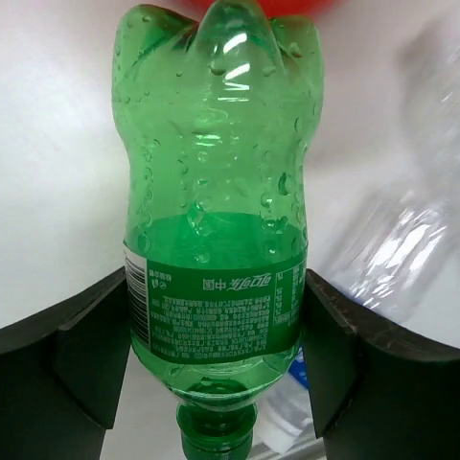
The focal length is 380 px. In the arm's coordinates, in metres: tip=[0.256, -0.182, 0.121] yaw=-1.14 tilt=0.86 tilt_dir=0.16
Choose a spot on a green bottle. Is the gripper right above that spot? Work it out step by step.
Green bottle: pixel (217, 98)
Where the gripper would land: (216, 275)
Gap right in the picture ≈ -0.013 m
Gap up in the picture ≈ 0.056 m
Picture right, in the arm's axes = (cos(yaw), sin(yaw)) = (cos(-1.14), sin(-1.14)) = (0.418, -0.909)
Picture up, in the arm's axes = (-sin(yaw), cos(yaw)) = (0.909, 0.418)
Move = gap right × picture right + gap up × picture up = -0.013 × (0.418, -0.909) + 0.056 × (0.909, 0.418) = (0.045, 0.035) m
Goal = tip + move = (0.256, -0.182) + (0.045, 0.035) = (0.301, -0.147) m
Length of the move = √(0.045² + 0.035²) = 0.057 m
Lined up (within 0.02 m)? 0.057 ≥ 0.02, so no
